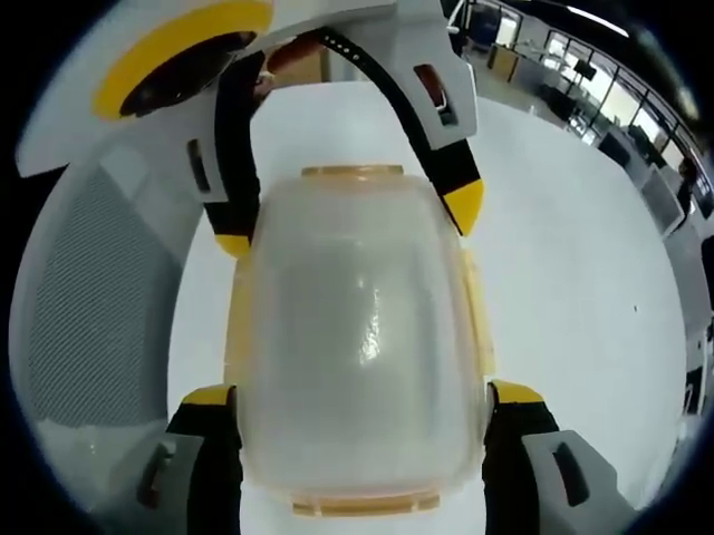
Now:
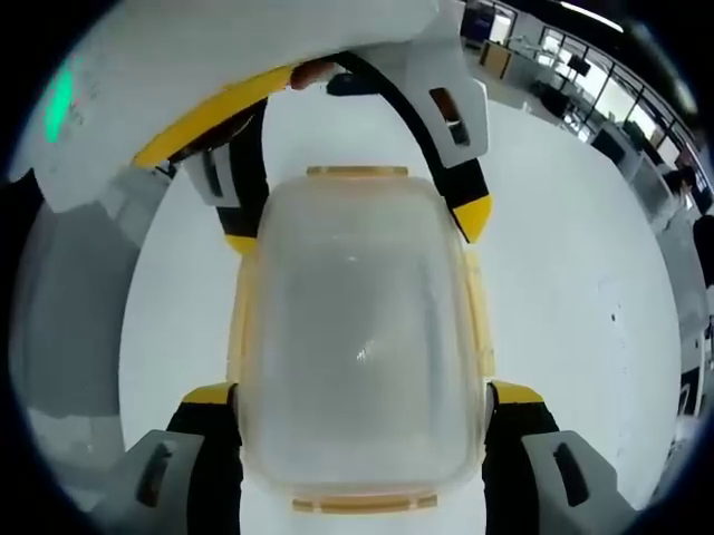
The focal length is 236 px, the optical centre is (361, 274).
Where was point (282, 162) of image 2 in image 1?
[362, 154]
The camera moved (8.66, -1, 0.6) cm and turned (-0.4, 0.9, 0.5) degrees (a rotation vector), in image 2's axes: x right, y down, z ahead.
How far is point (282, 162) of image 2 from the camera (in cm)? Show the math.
Same point in image 1: (362, 154)
Lens distortion: too large to triangulate
Depth ~ 24.0 cm
